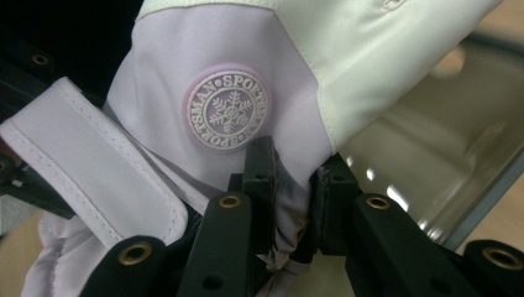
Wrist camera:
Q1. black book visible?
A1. no

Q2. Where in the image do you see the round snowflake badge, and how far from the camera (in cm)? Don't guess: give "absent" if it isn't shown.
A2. (230, 113), 8.6 centimeters

